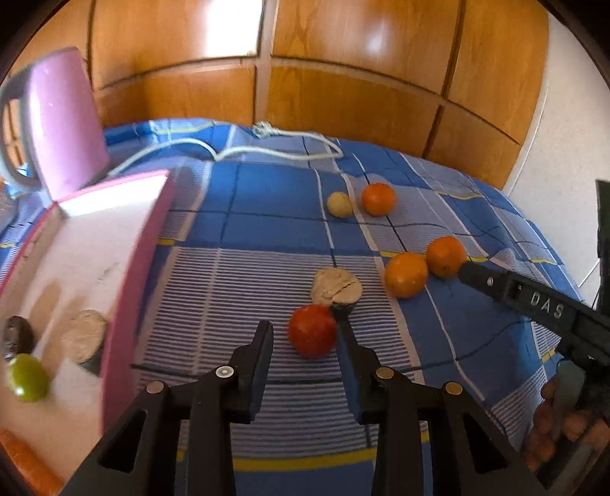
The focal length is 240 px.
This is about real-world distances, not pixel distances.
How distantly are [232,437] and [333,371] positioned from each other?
0.07 meters

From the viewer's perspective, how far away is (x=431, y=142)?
0.44 m

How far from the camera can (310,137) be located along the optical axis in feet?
1.20

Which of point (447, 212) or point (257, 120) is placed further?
point (257, 120)

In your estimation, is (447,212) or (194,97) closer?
(447,212)

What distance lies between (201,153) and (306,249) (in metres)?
0.26

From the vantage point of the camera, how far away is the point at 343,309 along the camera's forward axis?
0.14m

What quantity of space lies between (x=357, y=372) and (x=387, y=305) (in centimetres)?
10.0

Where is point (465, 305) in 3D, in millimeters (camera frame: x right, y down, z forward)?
(149, 36, 175)

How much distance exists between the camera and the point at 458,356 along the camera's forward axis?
0.450 ft

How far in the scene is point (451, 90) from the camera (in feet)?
1.09

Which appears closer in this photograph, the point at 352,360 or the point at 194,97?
the point at 352,360

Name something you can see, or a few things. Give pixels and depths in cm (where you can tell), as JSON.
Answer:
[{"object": "pink-rimmed white tray", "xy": [125, 275], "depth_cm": 10.7}, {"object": "blue checked bedspread", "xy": [267, 197], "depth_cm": 24.1}, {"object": "green fruit", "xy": [28, 377]}, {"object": "red tomato", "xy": [312, 331], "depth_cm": 12.0}, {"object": "pink mug", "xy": [62, 121]}, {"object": "cut brown fruit", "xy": [336, 287], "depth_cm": 14.3}]

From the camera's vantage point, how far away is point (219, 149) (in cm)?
32.8

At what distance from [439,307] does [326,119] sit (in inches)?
15.76

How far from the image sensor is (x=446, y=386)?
0.06m

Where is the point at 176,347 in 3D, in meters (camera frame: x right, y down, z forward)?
(-0.075, 0.048, 0.119)

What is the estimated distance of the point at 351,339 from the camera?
0.320 feet
